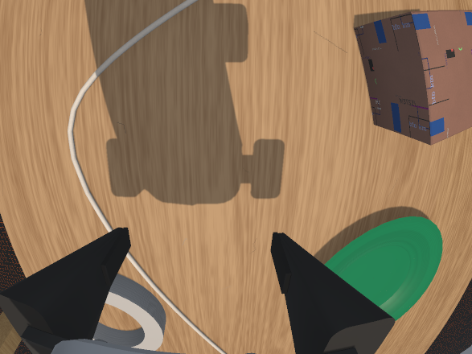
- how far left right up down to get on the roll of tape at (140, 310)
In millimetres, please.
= left 60, down 103
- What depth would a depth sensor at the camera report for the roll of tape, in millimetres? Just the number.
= 190
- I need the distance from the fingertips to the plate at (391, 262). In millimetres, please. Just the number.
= 214
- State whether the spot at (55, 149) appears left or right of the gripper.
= left
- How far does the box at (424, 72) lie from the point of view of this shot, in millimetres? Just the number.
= 103
